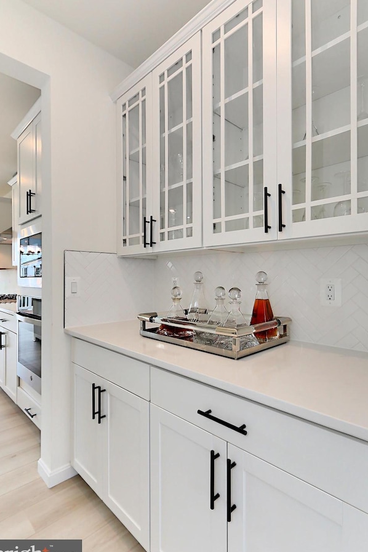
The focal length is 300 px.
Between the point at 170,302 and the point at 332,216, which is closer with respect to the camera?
the point at 332,216

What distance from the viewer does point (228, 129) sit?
1.33 metres

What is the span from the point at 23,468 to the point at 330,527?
1.91 meters

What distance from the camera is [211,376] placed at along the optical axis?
92 cm

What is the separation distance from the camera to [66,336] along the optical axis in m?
1.75

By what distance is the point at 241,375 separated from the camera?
92cm

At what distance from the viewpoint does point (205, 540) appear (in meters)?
0.95

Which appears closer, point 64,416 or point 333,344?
point 333,344

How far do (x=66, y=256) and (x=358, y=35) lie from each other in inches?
63.2

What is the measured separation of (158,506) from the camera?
112 centimetres

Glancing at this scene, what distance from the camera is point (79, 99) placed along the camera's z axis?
182 centimetres

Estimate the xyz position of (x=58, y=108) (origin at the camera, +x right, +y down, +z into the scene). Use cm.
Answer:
(-73, -97, 173)

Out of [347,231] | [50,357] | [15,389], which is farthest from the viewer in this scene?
[15,389]

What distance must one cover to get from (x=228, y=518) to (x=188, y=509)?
0.19 m

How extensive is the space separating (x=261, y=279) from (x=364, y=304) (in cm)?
42

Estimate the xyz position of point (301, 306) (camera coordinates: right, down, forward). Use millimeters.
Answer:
(547, 143, 1391)

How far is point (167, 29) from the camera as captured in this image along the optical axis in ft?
5.87

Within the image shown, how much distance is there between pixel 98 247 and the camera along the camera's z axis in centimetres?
190

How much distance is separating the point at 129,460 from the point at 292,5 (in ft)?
6.13

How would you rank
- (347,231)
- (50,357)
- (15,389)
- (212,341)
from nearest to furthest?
(347,231) → (212,341) → (50,357) → (15,389)

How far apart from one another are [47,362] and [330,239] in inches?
63.6

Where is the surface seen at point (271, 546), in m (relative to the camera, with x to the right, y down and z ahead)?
(0.23, 0.71, 0.79)

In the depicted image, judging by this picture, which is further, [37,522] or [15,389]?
[15,389]
